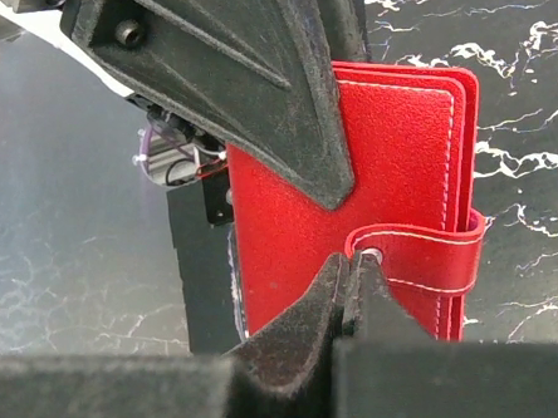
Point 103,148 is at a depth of 651 millimeters.
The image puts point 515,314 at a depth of 429 millimeters.
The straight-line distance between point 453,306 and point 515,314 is 315 millimeters.
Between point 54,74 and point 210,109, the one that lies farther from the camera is point 54,74.
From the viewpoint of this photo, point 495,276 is 444 millimeters away.
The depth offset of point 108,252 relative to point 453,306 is 451 millimeters.
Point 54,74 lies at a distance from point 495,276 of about 573 millimeters.
